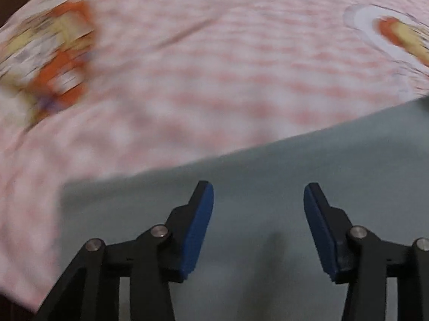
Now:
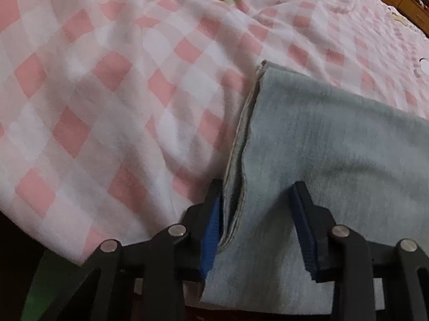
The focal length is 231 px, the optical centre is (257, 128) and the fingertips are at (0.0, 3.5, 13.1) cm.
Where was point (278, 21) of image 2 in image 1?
[105, 104]
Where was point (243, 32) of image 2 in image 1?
[62, 149]
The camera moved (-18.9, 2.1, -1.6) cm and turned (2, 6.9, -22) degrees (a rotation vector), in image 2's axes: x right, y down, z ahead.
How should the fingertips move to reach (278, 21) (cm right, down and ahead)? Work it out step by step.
Same point in image 1: (105, 104)
Lens distortion: too large to triangulate
Depth ≈ 20.8 cm
Right of the camera ≈ 2.0 cm
Down from the camera ≈ -10.5 cm
From the fingertips = (right, down, depth) - fingertips = (2.0, -10.5, 20.8) - (0.0, 3.5, 13.1) = (2.0, -14.0, 7.7) cm
Between the fingers? no
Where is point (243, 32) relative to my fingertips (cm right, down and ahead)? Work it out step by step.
Same point in image 1: (62, 149)
Lens distortion: too large to triangulate
Depth ≈ 15.7 cm
Right of the camera ≈ -1.0 cm
Down from the camera ≈ -6.9 cm
From the fingertips = (right, down, depth) - fingertips = (-1.0, -6.9, 15.7) - (0.0, 3.5, 13.1) = (-1.0, -10.4, 2.6) cm
Between the fingers? no
